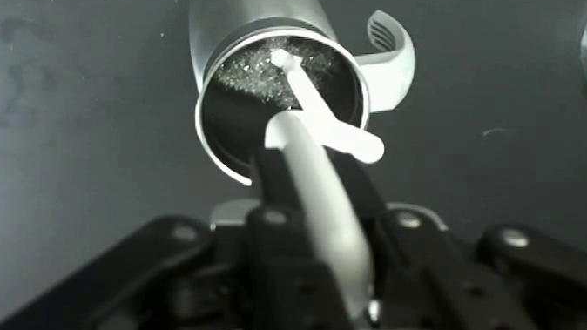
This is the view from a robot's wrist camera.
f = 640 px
**Seen from the camera, which is farther off, the spot at pixel (399, 186) or the spot at pixel (159, 82)? Answer in a sentence.**
Of the spot at pixel (399, 186) and the spot at pixel (159, 82), the one sitting further away is the spot at pixel (399, 186).

**Who's closer to the camera, the spot at pixel (265, 178) or the spot at pixel (309, 306)? Answer in a sentence.**
Of the spot at pixel (265, 178) and the spot at pixel (309, 306), the shallower in depth is the spot at pixel (309, 306).

**Camera-to-spot at pixel (462, 23) range? Round it. Answer in a sentence.**
Along the camera's viewing axis, the spot at pixel (462, 23) is 0.55 m out.

